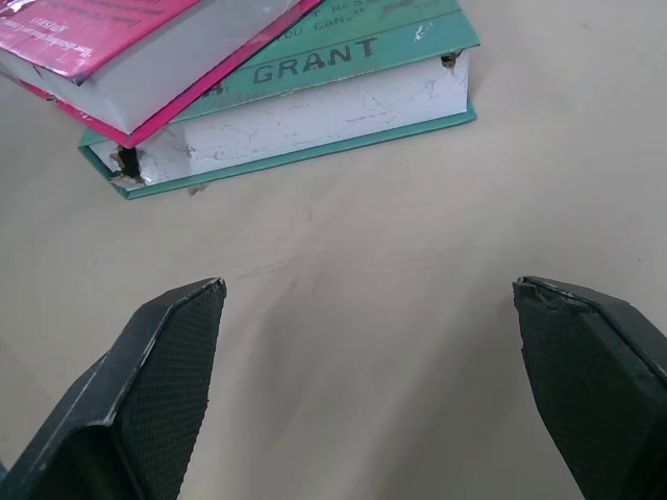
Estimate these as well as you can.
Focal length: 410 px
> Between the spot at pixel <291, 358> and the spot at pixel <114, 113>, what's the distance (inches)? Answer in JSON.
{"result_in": 4.2}
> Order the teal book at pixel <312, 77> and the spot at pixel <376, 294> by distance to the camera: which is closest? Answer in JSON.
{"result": "spot at pixel <376, 294>"}
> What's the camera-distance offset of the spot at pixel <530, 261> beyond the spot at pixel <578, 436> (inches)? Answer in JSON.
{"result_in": 2.0}
